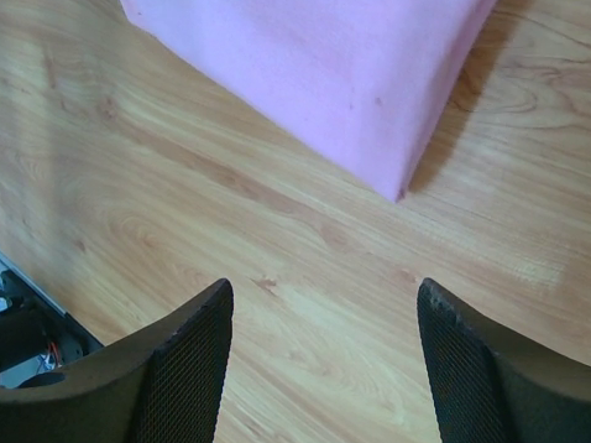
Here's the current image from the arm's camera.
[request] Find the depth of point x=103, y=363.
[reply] 8.5 cm
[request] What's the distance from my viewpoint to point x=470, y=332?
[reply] 9.6 cm
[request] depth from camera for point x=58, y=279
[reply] 56.9 cm
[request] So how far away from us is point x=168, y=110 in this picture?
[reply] 34.0 cm
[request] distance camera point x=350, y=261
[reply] 27.1 cm
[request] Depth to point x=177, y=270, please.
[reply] 39.5 cm
